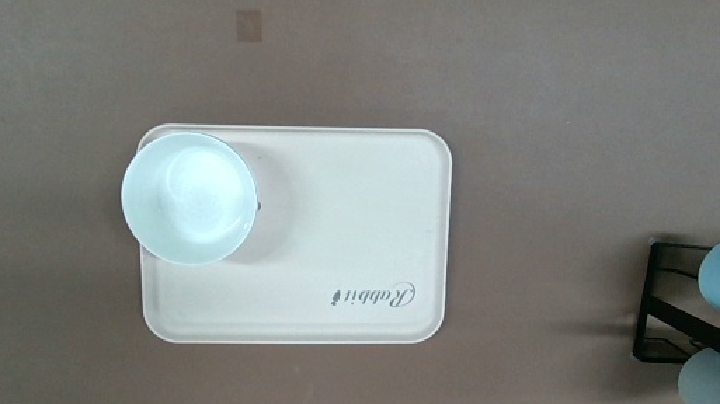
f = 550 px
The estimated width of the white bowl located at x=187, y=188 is 11.9 cm.
